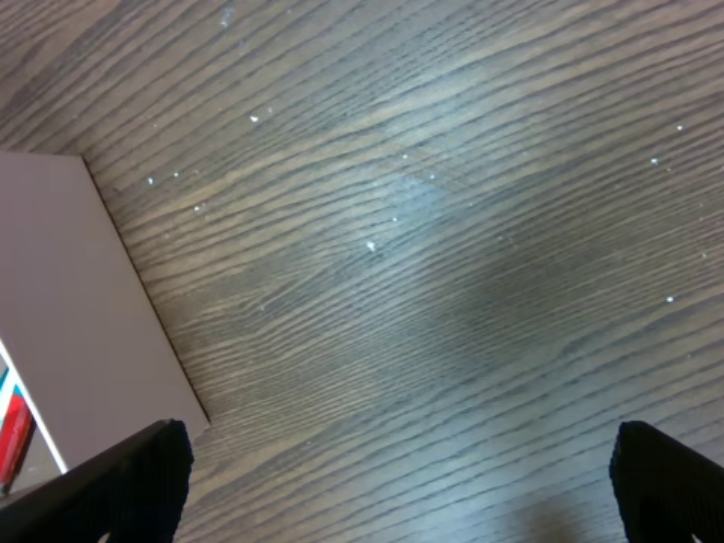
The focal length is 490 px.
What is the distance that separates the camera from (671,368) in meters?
0.258

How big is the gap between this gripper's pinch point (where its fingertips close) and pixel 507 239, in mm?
193

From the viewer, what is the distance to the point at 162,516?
0.290ft

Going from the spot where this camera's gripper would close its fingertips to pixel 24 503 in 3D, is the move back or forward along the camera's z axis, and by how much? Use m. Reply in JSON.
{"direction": "back", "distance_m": 0.029}

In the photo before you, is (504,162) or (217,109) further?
(217,109)

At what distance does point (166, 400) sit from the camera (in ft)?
0.965

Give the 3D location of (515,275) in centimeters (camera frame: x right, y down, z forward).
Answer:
(8.6, 0.2, 26.7)

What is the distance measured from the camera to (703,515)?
0.211 ft

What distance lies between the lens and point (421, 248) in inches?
10.86

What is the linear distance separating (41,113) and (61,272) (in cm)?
11.8

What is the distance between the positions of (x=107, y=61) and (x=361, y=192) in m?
0.170

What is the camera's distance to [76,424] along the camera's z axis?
0.233m

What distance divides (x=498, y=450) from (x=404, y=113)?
0.202 m

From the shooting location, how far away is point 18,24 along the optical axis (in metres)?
0.305

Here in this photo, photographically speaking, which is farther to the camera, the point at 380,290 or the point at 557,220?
the point at 380,290

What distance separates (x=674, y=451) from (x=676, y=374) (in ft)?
0.739

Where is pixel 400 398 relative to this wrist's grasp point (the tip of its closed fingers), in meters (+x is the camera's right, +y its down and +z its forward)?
(0.018, 0.042, 0.199)

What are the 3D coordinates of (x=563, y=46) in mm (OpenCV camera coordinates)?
(104, -116, 243)

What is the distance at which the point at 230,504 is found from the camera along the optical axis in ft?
1.090

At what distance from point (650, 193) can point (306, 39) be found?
20.2cm

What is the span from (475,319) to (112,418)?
0.197 m

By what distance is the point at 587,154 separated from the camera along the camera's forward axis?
24.9cm

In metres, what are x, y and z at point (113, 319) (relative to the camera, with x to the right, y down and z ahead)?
(-0.138, 0.027, 0.282)

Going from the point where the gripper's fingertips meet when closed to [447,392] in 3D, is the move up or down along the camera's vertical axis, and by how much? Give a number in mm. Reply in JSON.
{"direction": "down", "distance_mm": 37}
